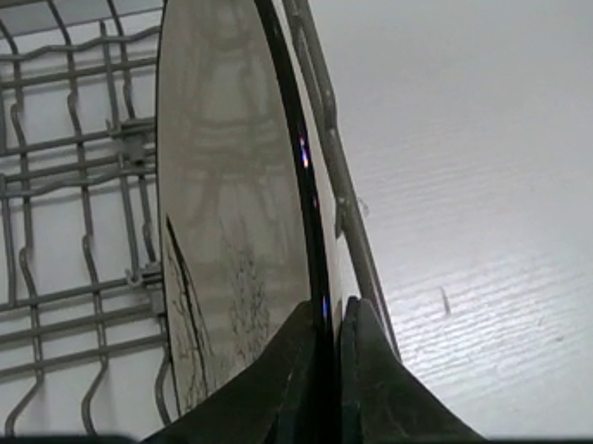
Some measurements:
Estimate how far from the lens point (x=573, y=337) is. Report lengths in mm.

It's about 319 mm away.

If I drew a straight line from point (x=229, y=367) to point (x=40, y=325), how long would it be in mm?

Best guess: 149 mm.

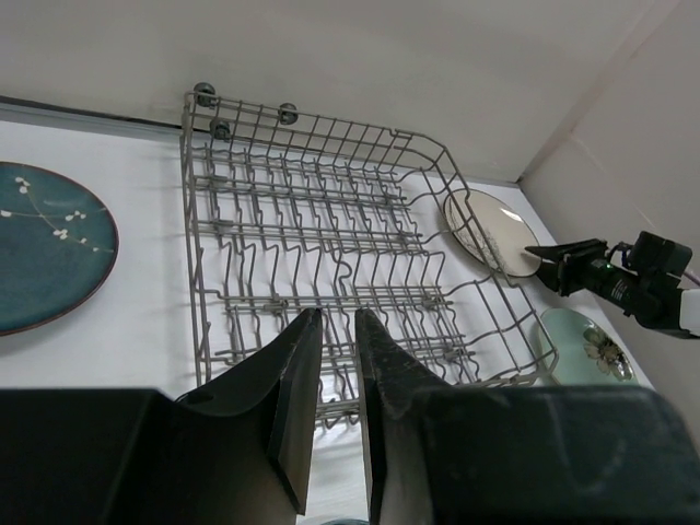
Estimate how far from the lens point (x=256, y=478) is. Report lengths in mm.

It's about 60 mm away.

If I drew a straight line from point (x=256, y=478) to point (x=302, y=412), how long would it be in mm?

Best guess: 44 mm.

